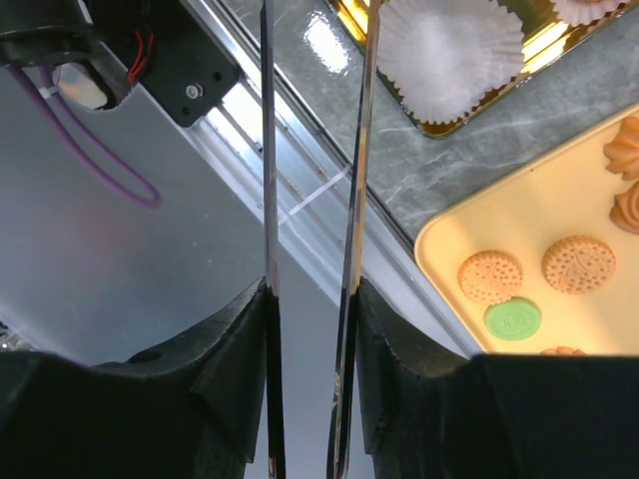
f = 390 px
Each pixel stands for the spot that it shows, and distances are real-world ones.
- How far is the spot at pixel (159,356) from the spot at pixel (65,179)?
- 0.375 meters
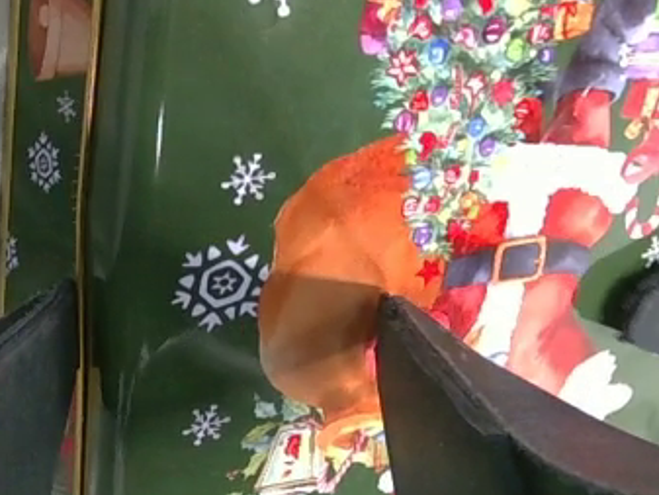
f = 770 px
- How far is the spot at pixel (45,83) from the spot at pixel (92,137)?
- 0.021 meters
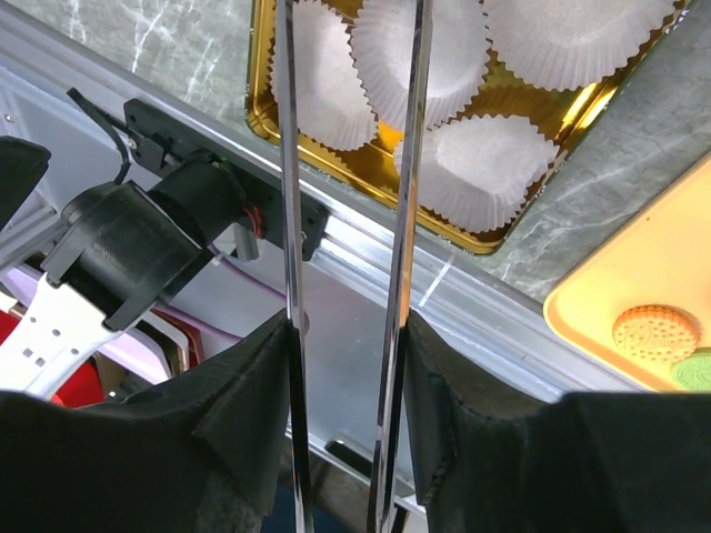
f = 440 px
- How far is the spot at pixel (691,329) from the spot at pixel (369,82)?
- 0.251 meters
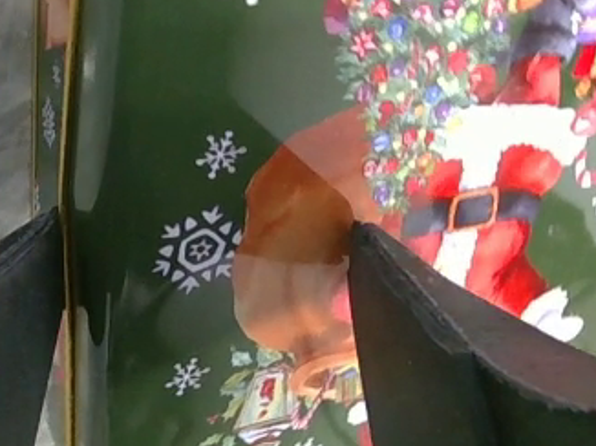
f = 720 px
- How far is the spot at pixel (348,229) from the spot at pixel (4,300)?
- 0.071 meters
